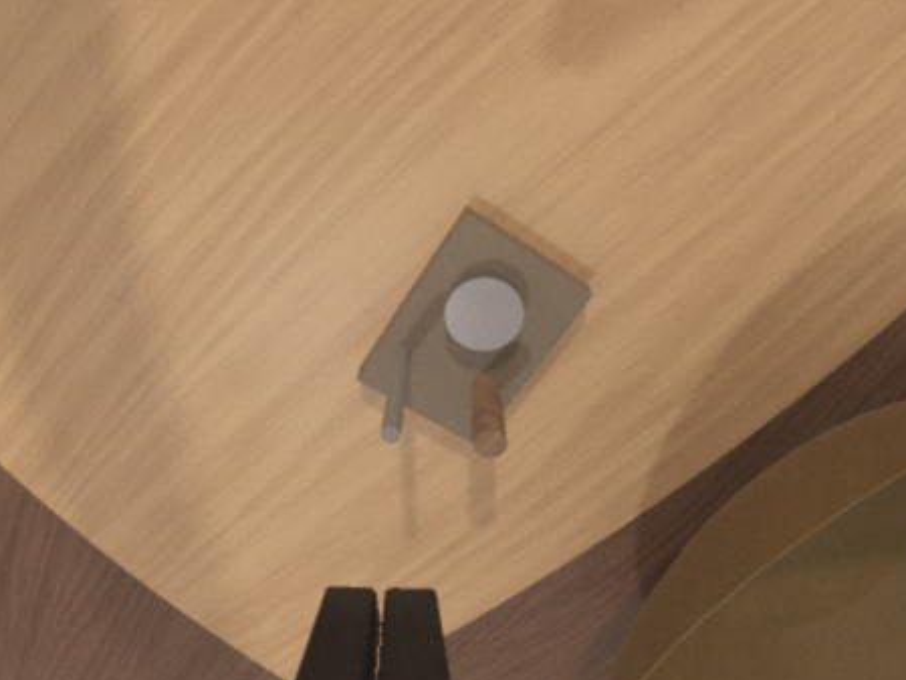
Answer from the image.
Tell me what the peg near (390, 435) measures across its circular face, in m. Around 0.006 meters.
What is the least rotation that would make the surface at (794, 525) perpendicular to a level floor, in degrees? Around 8°.
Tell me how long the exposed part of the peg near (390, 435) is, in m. Around 0.051 meters.
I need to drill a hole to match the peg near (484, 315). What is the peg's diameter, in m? Around 0.025 meters.
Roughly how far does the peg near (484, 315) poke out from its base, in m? Around 0.009 meters.
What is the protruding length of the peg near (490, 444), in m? Around 0.036 meters.
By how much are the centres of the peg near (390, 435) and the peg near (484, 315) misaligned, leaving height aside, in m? Around 0.033 meters.
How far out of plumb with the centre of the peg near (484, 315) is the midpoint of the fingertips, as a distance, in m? Around 0.024 meters.
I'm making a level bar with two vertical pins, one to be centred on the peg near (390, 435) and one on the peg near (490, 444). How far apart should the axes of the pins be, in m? Around 0.032 meters.
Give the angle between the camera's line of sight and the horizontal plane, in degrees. Around 65°.
